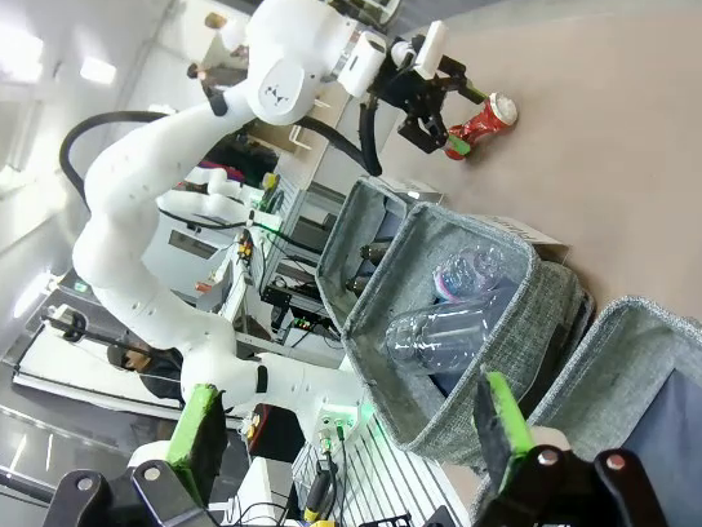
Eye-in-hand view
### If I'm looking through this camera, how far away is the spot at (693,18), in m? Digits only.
0.354

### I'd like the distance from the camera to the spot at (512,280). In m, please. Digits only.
0.493

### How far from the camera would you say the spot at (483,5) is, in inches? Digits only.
107.6

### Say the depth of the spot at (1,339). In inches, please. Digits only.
126.0

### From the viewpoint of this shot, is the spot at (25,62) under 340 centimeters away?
yes

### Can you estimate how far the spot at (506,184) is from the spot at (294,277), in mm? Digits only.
1864

